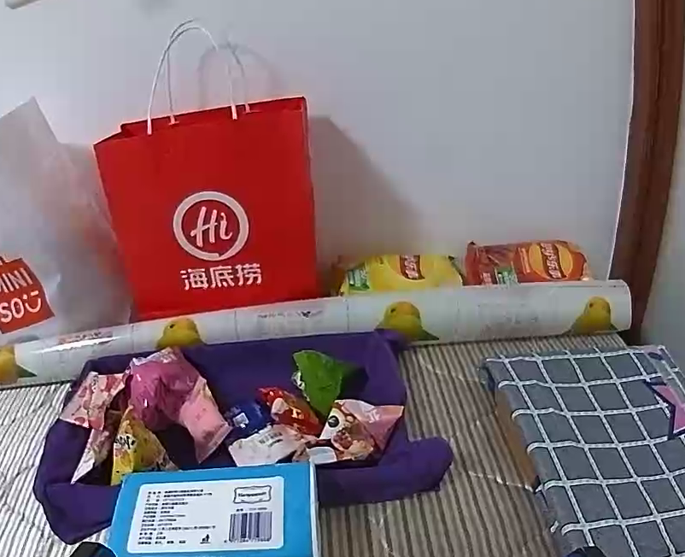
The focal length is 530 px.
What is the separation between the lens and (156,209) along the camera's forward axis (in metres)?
0.556

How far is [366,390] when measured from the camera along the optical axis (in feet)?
1.735

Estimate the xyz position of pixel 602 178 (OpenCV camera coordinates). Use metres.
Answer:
(0.378, -0.165, 0.706)

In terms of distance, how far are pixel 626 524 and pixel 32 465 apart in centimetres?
57.0

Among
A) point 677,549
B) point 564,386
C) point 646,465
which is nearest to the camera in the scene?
point 677,549

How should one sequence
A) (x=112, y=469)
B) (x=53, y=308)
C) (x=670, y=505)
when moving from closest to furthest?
(x=670, y=505) < (x=112, y=469) < (x=53, y=308)

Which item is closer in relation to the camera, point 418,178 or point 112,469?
point 112,469

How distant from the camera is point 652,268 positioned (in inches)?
27.79

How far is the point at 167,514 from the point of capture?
33.4 centimetres

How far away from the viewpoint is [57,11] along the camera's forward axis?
1.785 ft

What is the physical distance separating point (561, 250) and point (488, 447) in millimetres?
345

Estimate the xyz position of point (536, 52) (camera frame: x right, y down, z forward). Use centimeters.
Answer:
(25.1, -31.3, 62.5)

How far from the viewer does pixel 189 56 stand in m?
0.599

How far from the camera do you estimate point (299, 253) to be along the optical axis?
59.6 centimetres

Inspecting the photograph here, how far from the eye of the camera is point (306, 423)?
45.5 centimetres

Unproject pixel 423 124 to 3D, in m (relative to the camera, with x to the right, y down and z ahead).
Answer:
(0.103, -0.204, 0.663)

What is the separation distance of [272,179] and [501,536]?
0.411m

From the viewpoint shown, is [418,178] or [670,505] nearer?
[670,505]

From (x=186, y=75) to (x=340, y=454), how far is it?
488mm

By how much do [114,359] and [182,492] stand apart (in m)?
0.261

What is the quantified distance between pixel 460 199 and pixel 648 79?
0.331 metres

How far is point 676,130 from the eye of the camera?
0.611 m

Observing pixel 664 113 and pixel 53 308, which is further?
pixel 664 113
